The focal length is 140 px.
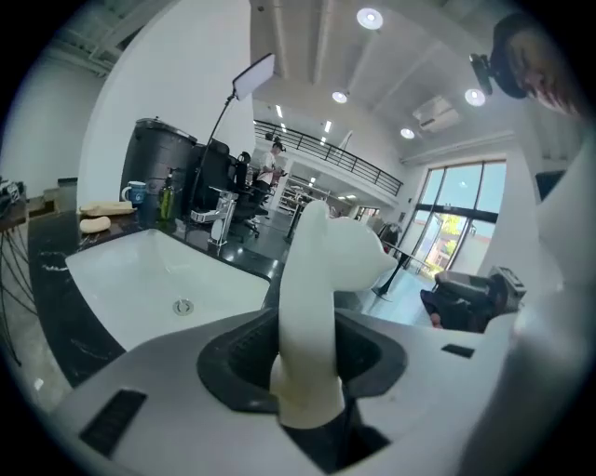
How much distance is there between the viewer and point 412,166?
4950mm

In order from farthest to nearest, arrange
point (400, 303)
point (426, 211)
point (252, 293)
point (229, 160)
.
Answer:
point (426, 211) > point (400, 303) > point (229, 160) > point (252, 293)

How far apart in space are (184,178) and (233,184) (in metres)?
0.78

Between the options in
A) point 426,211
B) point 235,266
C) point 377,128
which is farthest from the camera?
point 377,128

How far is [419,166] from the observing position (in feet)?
14.94

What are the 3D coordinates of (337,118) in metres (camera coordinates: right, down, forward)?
(1.671, -5.461, 5.075)

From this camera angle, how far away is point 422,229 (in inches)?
164.73

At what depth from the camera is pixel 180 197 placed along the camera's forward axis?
115.4 cm

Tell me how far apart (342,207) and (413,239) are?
11.150 ft

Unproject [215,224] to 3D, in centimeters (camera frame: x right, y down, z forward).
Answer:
(-27.5, -4.8, 41.4)

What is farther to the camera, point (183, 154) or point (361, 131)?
point (361, 131)

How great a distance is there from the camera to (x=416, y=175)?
465.3 cm

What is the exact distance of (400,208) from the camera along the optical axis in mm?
5210

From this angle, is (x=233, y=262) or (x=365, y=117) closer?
(x=233, y=262)

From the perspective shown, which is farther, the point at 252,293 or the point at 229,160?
the point at 229,160

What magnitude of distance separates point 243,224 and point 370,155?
6295 millimetres

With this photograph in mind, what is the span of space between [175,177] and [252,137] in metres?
3.32

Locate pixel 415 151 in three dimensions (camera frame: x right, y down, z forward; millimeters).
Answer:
(5223, -4014, 4676)

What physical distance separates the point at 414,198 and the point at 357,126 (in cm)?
401.6

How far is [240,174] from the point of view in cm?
177.6

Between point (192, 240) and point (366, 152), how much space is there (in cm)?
720.7

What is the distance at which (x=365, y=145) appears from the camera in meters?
5.33

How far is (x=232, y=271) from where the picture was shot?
1.189 feet
